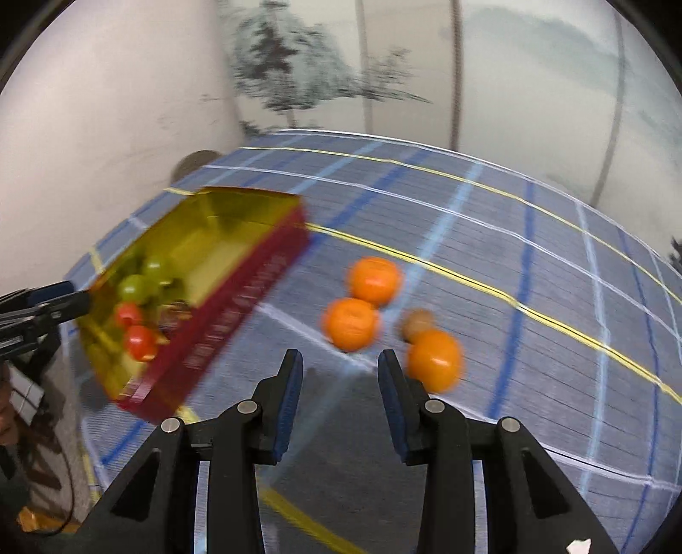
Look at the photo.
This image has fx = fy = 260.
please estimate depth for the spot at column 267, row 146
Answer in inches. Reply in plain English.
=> Measured from the camera, the spot at column 267, row 146 is 21.3 in away.
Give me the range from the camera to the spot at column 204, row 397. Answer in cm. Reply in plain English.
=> The spot at column 204, row 397 is at a depth of 16.3 cm.
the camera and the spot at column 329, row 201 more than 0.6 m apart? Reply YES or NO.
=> NO
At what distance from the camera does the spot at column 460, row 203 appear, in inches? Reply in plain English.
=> Seen from the camera, the spot at column 460, row 203 lies at a depth of 11.7 in.
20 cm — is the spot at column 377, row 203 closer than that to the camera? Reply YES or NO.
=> NO
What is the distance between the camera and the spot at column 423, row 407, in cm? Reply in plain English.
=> Seen from the camera, the spot at column 423, row 407 lies at a depth of 7.4 cm.
